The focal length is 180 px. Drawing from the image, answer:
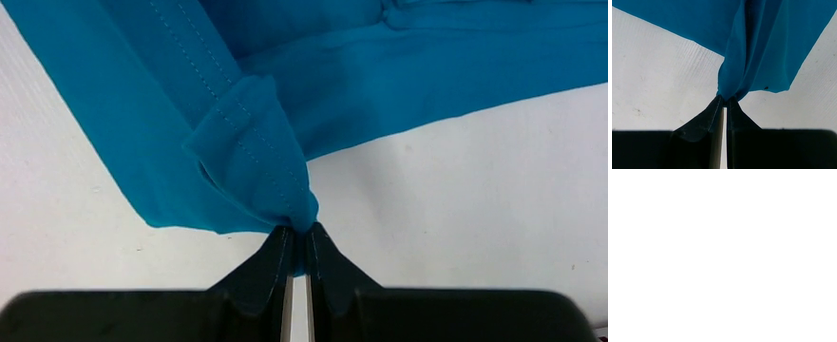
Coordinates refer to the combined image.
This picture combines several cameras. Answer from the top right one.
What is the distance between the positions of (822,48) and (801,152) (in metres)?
0.250

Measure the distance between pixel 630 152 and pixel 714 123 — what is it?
0.191 ft

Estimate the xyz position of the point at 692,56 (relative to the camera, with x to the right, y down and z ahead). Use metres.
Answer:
(-0.045, -0.040, 0.256)

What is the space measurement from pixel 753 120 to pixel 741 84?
0.486 ft

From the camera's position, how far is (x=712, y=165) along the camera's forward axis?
62mm

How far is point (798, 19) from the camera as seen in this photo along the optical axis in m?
0.214

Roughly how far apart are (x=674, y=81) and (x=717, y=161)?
0.223 m

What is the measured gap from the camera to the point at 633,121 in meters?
0.311

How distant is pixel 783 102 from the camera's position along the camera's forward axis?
0.279 meters

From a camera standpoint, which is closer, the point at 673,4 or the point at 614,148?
the point at 614,148

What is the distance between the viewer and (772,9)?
0.655 ft

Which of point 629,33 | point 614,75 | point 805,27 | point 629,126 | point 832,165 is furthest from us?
point 629,126

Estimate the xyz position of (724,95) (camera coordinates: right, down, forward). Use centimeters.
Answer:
(0.0, 0.9, 15.0)

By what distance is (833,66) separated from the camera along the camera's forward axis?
0.250 meters

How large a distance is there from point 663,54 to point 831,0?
0.232m

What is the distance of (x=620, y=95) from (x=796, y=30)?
0.912ft

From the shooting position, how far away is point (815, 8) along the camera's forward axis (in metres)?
0.210

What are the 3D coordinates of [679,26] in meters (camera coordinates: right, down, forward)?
(-0.059, -0.077, 0.237)

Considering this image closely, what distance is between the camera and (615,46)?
0.257 meters

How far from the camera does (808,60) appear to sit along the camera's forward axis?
24.8 cm

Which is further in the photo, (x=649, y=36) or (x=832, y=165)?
(x=649, y=36)

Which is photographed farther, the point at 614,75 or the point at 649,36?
the point at 614,75

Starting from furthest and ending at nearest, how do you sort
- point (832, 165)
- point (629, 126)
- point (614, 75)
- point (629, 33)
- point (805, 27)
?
point (629, 126) → point (614, 75) → point (629, 33) → point (805, 27) → point (832, 165)
